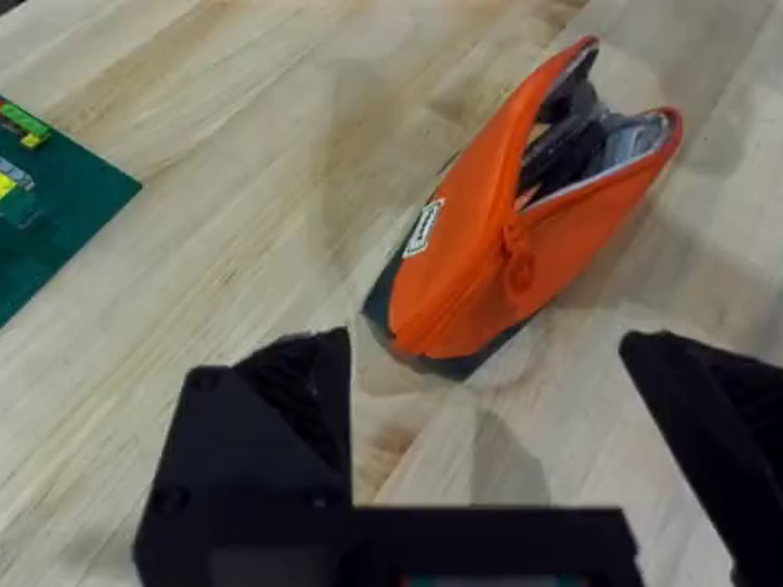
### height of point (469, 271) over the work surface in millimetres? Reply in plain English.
It's 84 mm up.

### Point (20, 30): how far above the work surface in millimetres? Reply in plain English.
It's 0 mm up.

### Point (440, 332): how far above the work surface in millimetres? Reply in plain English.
It's 54 mm up.

